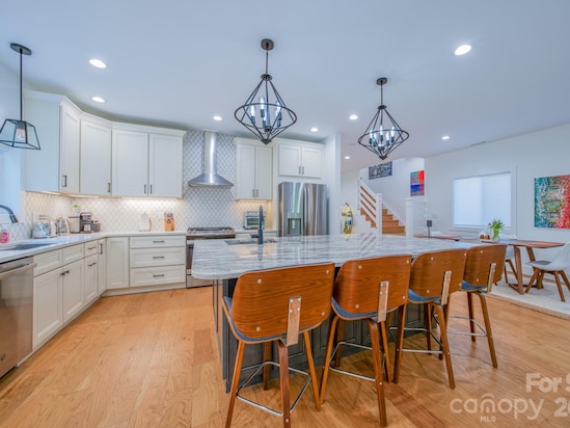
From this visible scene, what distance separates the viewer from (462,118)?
361cm

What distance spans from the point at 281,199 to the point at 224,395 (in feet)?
9.85

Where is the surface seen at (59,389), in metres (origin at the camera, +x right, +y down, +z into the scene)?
(-1.53, 1.20, 1.79)

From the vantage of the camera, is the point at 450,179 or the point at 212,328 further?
the point at 450,179

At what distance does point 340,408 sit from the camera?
1486mm

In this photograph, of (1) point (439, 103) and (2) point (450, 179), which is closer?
(1) point (439, 103)

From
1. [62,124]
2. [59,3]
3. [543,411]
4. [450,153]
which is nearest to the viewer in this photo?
[543,411]

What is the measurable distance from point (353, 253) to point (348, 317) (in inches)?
19.2

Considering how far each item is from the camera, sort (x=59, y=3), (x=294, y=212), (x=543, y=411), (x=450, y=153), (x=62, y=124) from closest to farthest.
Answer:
(x=543, y=411) < (x=59, y=3) < (x=62, y=124) < (x=294, y=212) < (x=450, y=153)

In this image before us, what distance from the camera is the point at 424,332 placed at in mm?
2342

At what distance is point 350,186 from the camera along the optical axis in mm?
9034

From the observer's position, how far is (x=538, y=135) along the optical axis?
4.10m

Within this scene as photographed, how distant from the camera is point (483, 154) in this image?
4.90m

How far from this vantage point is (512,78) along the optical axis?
2481 millimetres

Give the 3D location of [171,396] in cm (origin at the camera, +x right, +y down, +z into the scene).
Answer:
(-73, 121, 167)

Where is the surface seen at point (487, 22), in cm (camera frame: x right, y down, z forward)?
(157, -147, 177)

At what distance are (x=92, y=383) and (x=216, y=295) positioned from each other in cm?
98

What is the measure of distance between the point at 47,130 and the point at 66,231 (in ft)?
4.22

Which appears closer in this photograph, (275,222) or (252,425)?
(252,425)

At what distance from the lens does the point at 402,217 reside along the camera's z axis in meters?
7.76

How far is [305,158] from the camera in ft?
15.1

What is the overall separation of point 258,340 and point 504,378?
1890mm

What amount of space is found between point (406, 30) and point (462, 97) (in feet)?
5.33
